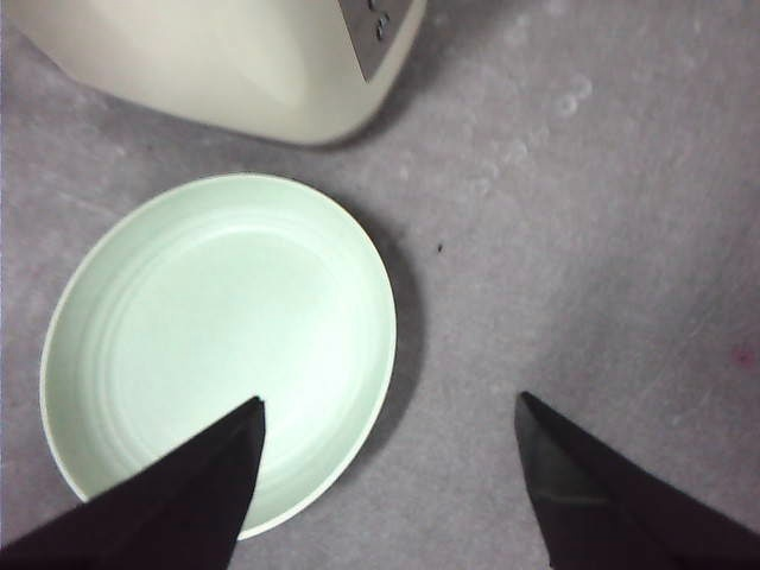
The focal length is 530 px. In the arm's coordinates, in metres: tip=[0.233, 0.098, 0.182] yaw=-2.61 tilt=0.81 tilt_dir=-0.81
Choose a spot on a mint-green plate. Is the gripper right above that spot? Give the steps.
Mint-green plate: at (241, 287)
Going straight down, the gripper lands at: (463, 471)
Error right in the picture ≈ -0.126 m
Error up in the picture ≈ 0.104 m
Picture right, in the arm's axes = (cos(yaw), sin(yaw)) = (cos(-2.61), sin(-2.61)) = (-0.862, -0.507)
Picture up, in the arm's axes = (-sin(yaw), cos(yaw)) = (0.507, -0.862)
Move = error right × picture right + error up × picture up = -0.126 × (-0.862, -0.507) + 0.104 × (0.507, -0.862) = (0.161, -0.026) m
New position = tip + move = (0.233, 0.098) + (0.161, -0.026) = (0.394, 0.072) m
Distance to move = √(0.161² + (-0.026)²) = 0.163 m
Lined up (within 0.02 m)? 0.163 ≥ 0.02, so no
